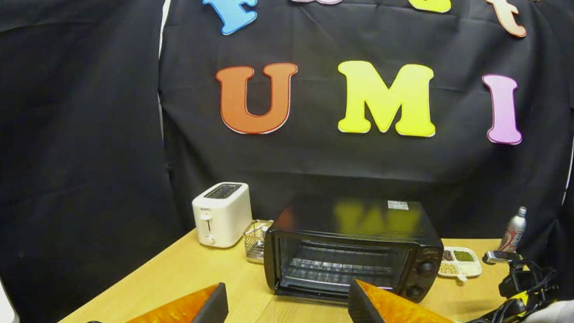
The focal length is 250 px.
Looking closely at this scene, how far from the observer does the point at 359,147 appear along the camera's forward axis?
78.2cm

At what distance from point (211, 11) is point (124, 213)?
3.193ft

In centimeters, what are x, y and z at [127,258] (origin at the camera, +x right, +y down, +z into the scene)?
(-62.5, 40.1, 72.8)

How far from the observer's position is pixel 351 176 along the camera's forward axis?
2.618 ft

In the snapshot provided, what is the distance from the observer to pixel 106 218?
2.198 feet

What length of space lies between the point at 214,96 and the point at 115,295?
80.5cm

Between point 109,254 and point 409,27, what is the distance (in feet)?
4.693

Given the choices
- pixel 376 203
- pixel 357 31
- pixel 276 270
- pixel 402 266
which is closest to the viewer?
pixel 402 266

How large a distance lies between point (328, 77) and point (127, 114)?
0.714 m

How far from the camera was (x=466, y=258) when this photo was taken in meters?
0.472

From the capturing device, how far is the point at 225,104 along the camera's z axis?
86.8 centimetres

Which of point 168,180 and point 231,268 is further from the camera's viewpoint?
point 168,180

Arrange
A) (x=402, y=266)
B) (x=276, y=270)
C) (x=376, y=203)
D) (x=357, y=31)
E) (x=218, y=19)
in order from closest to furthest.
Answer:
(x=402, y=266)
(x=276, y=270)
(x=376, y=203)
(x=357, y=31)
(x=218, y=19)

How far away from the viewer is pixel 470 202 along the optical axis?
684mm

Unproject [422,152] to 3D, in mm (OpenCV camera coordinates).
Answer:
(447, -44, 725)

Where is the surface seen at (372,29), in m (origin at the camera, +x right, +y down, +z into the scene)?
(0.292, -0.539, 0.713)

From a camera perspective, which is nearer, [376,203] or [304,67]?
[376,203]

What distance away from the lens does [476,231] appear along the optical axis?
68.5cm

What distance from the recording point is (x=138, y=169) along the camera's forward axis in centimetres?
79.1

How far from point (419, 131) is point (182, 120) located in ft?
2.840

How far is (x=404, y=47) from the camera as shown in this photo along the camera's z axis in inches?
27.49

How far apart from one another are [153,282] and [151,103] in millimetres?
707

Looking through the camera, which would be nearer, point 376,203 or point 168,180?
point 376,203
